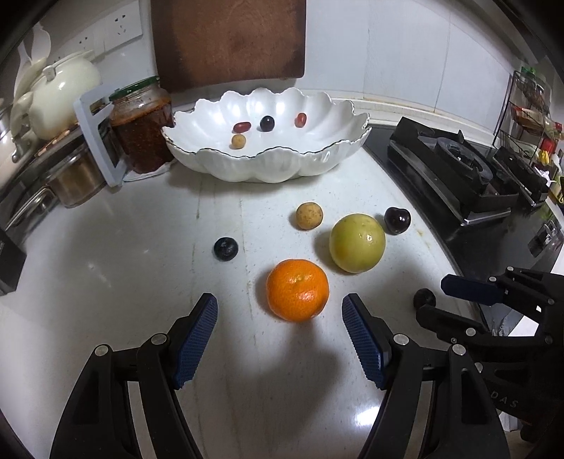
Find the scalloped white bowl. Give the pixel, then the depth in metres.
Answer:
(268, 166), 0.191 metres

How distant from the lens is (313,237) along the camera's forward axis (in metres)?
0.204

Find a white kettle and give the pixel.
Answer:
[60,91]

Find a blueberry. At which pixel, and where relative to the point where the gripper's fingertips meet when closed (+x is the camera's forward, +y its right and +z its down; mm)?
[225, 248], offset (53, -46, -27)

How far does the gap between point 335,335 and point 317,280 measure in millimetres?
47

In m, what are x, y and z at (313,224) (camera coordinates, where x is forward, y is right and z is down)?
(0.199, 0.032, -0.014)

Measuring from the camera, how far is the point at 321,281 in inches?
5.58

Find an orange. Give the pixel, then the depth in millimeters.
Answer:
(297, 294), 134 millimeters

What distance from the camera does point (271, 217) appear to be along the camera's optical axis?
0.222m

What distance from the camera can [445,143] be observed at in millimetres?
265

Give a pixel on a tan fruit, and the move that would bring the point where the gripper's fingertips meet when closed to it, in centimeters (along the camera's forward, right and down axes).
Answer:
(309,215), offset (6.5, 2.7, -5.7)

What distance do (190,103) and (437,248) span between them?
481 mm

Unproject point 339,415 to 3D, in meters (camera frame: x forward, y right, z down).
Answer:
(0.108, 0.041, 0.120)

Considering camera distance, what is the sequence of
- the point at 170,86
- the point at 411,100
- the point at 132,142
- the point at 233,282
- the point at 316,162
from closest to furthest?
the point at 233,282, the point at 316,162, the point at 132,142, the point at 170,86, the point at 411,100

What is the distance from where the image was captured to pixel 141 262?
7.43 inches

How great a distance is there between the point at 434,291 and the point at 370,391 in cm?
10.9

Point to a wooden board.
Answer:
(229,39)

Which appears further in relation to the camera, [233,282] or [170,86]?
[170,86]

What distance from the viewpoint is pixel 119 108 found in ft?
0.653

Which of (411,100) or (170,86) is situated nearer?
(170,86)

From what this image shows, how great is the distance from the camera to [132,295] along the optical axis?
165mm

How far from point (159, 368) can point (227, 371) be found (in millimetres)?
92

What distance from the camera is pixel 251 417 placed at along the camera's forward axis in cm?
10.9
